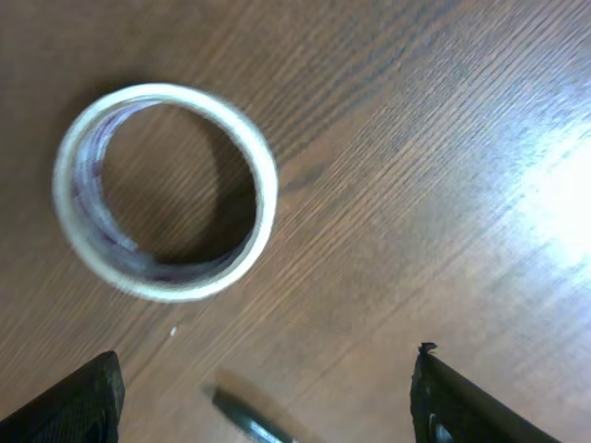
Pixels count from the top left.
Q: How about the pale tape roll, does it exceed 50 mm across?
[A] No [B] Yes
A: B
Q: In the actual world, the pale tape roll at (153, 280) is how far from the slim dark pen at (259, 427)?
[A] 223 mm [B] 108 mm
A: B
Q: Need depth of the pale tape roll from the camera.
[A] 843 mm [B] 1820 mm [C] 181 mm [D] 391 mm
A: C
